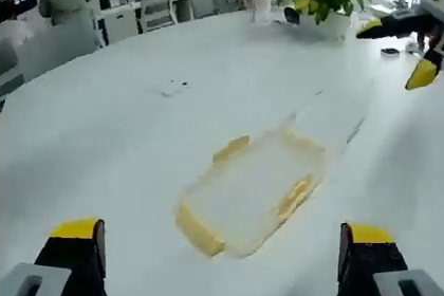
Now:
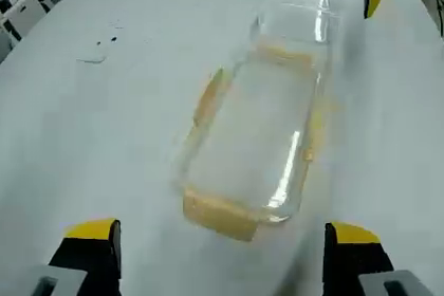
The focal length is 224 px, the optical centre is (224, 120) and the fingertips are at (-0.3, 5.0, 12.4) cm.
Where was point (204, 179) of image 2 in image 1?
[200, 203]
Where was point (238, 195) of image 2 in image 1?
[218, 223]
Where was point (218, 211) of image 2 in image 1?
[198, 227]
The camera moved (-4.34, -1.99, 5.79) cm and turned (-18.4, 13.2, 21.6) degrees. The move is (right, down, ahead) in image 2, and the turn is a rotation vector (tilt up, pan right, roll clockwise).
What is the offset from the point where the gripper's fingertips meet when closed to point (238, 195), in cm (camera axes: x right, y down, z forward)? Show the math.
Same point in image 1: (218, 223)
Lens distortion: small
Without the rotation = (218, 223) rotated by (18.4, -13.2, -21.6) degrees = (192, 152)
Parallax in x = 192 - 238 = -46 px
Pixels from centre = 192 - 224 = -32 px
Depth = (focal length × move right - pixels from centre × move ahead) / parallax = (224 × (-4.34) - (-32) × 5.79) / (-46) = (-972.16 - (-185.28)) / (-46) = -786.88 / (-46) = 17.1 cm
Right of the camera ≈ 1.1 cm
Down from the camera ≈ 5.9 cm
From the fingertips = (right, down, depth) - fingertips = (1.1, 5.9, 17.1) - (-0.3, 5.0, 12.4) = (1.4, 0.9, 4.7) cm
Is that point where the fingertips would close? no
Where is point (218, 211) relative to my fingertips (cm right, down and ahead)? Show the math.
Same point in image 1: (198, 227)
Lens distortion: too large to triangulate
Depth ≈ 17.1 cm
Right of the camera ≈ -0.5 cm
Down from the camera ≈ 7.4 cm
From the fingertips = (right, down, depth) - fingertips = (-0.5, 7.4, 17.1) - (-0.3, 5.0, 12.4) = (-0.2, 2.4, 4.7) cm
Is that point where the fingertips would close? no
